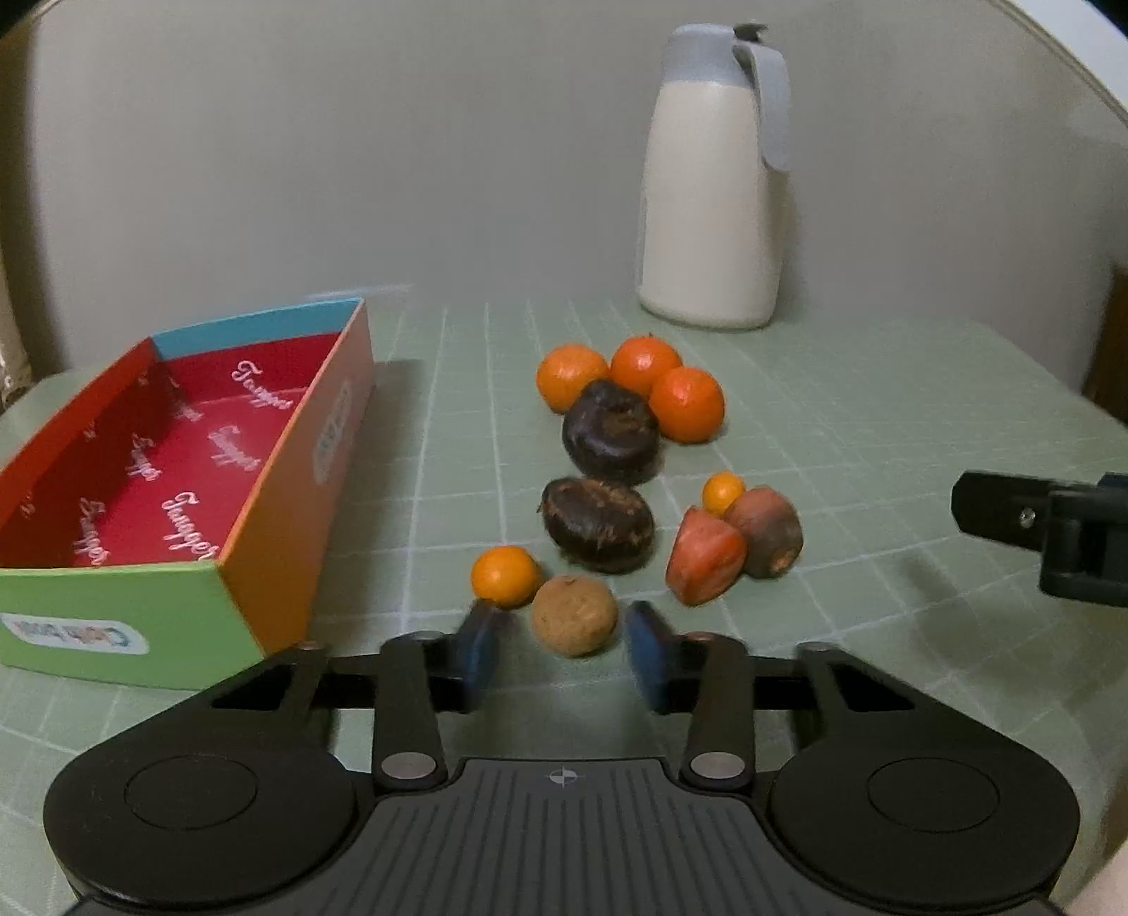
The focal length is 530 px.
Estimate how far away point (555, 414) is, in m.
0.290
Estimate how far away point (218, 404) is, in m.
0.296
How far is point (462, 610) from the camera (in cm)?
17.5
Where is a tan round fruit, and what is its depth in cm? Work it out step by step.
Pixel: (575, 615)
Endpoints: (574, 576), (574, 658)
Span in the image = 658 - 576 = 82 px
True span ≈ 2.5 cm
Distance from the camera = focal length · true span / span in the image = 530 · 2.5 / 82 = 16.2 cm
